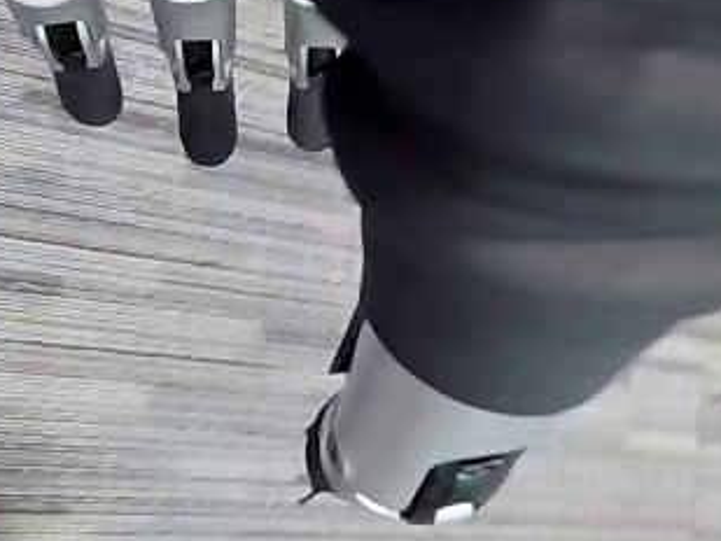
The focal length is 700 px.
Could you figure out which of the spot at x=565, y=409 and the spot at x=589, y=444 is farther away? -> spot at x=589, y=444
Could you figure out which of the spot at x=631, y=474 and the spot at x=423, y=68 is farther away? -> spot at x=631, y=474
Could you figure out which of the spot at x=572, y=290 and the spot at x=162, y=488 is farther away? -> spot at x=162, y=488
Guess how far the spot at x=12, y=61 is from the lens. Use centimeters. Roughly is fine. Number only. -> 52
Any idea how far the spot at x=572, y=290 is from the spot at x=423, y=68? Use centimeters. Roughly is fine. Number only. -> 3
